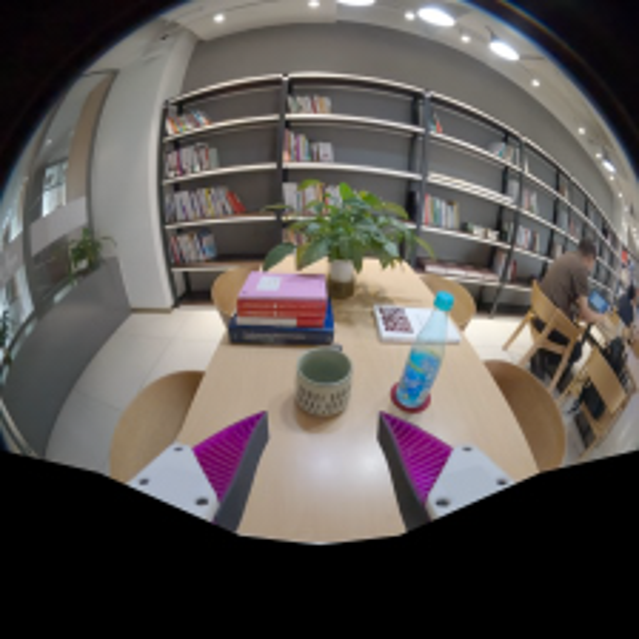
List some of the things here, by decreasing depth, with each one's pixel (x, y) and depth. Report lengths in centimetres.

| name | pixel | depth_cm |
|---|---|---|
| wooden chair | [226, 286] | 100.0 |
| wooden chair | [463, 309] | 93.3 |
| white QR code sign | [266, 283] | 61.4 |
| pink book | [261, 286] | 59.7 |
| dark blue book | [258, 335] | 58.2 |
| ceramic cup | [323, 375] | 48.3 |
| wooden chair | [155, 417] | 45.7 |
| blue plastic bottle | [412, 392] | 41.6 |

